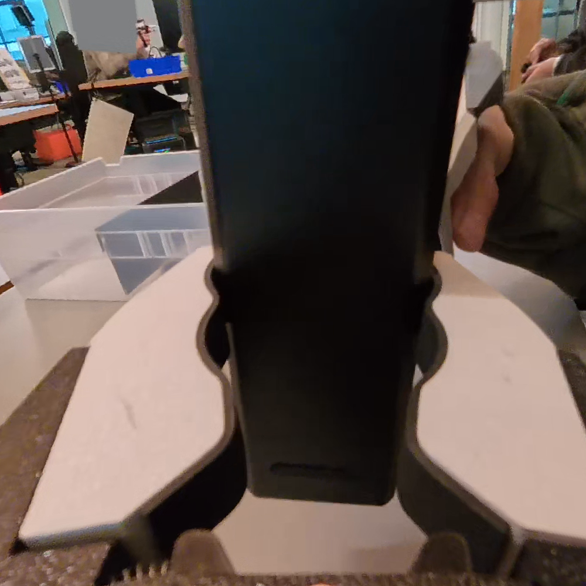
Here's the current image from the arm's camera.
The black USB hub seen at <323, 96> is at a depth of 0.085 meters.
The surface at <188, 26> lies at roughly 0.083 meters from the camera.
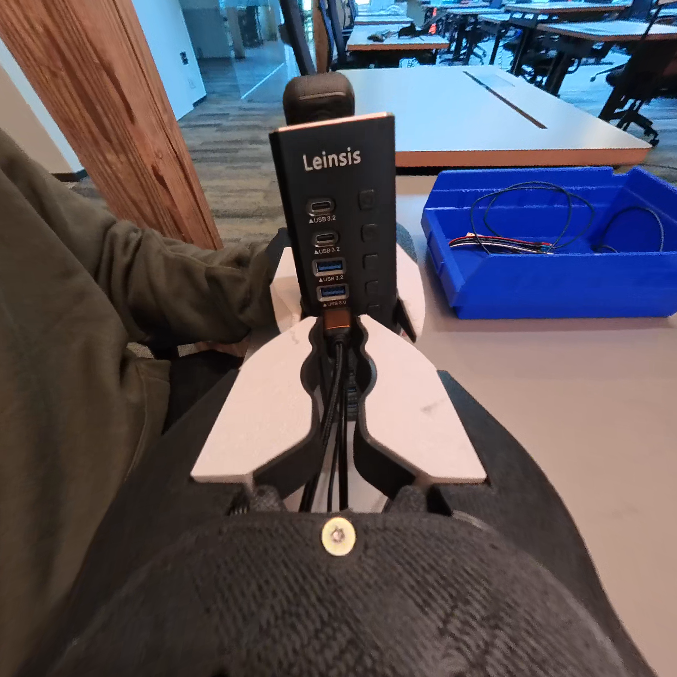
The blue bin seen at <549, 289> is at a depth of 0.315 meters.
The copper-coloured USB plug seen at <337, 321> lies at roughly 0.144 meters from the camera.
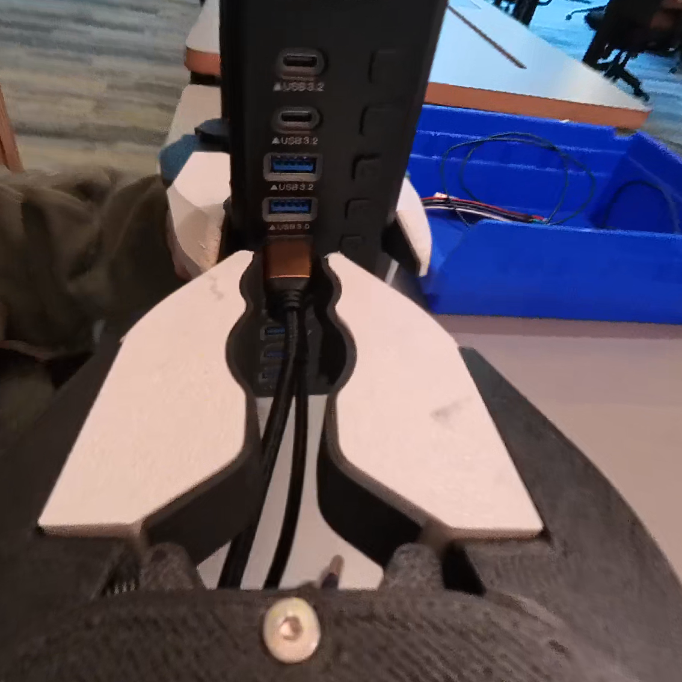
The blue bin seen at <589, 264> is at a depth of 0.394 meters.
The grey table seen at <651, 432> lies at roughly 0.388 meters from the camera.
